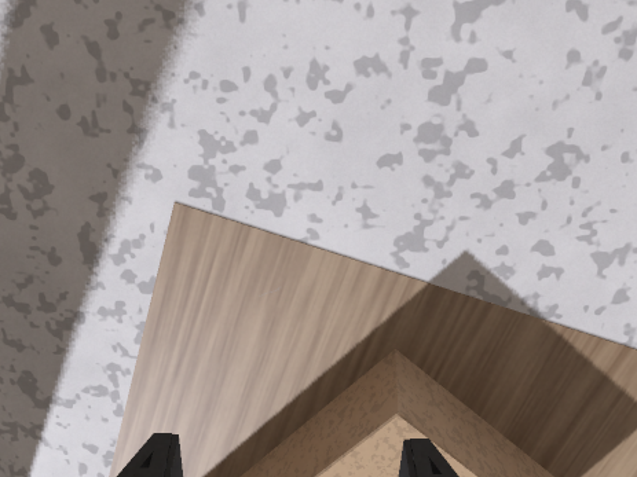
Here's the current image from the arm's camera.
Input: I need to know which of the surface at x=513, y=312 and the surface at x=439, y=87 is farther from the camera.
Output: surface at x=513, y=312
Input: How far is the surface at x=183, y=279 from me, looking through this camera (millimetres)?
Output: 310
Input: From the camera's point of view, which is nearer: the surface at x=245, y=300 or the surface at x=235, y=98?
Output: surface at x=235, y=98
